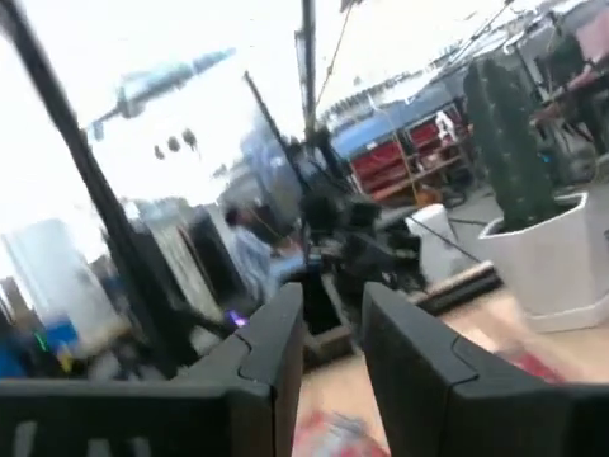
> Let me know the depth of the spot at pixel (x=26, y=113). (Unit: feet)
10.4 ft
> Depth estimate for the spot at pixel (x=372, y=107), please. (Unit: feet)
13.2 ft
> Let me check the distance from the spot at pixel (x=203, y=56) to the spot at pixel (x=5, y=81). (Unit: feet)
5.1 ft
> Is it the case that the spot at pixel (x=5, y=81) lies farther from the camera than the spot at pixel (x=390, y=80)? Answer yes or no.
No
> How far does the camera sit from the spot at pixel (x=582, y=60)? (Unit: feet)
13.3 ft
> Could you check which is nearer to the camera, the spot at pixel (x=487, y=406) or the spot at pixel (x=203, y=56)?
The spot at pixel (x=487, y=406)
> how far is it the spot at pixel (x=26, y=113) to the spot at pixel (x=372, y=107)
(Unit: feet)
10.0 ft
